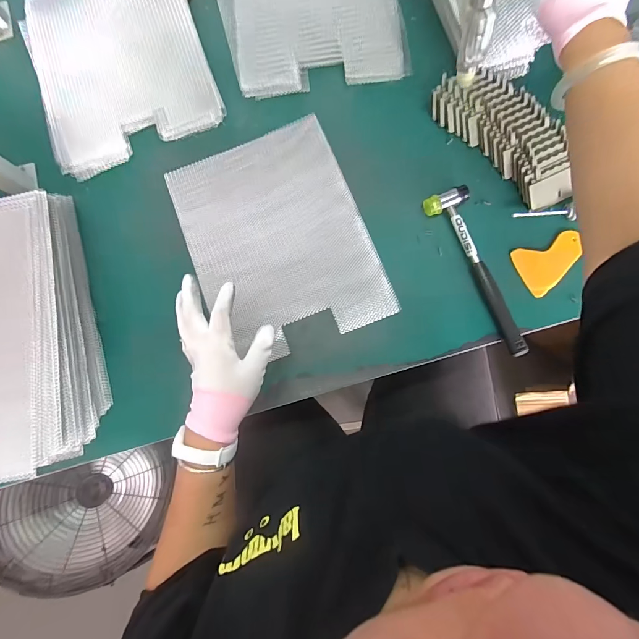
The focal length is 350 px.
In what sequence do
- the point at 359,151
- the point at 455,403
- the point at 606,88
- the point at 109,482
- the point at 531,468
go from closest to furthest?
the point at 531,468
the point at 606,88
the point at 359,151
the point at 455,403
the point at 109,482

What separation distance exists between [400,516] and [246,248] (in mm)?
388

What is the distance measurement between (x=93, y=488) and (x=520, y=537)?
39.36 inches

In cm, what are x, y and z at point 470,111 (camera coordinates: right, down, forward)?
(21.4, -29.4, 49.6)

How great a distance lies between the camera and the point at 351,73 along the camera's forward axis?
1.794ft

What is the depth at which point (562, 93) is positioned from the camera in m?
0.355

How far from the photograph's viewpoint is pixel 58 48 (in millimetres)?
543

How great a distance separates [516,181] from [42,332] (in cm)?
65.3

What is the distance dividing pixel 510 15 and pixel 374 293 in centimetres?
43.2

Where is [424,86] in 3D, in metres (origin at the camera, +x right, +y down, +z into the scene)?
(0.161, -0.358, 0.541)

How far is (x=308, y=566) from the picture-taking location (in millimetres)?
246

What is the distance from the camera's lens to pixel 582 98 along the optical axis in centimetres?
33.1

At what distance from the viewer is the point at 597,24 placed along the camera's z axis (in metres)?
0.321

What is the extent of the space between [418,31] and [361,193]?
0.912 feet

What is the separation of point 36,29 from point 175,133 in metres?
0.283

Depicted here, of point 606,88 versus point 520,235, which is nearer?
point 606,88

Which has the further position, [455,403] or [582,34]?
[455,403]

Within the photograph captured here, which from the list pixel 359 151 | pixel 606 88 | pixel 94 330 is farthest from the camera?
pixel 359 151

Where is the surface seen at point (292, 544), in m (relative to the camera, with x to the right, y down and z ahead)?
(-0.021, 0.173, 0.270)

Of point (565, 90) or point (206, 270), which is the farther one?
point (206, 270)

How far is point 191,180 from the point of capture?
1.702ft

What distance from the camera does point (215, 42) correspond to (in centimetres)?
56.1

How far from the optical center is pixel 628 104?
29.6cm
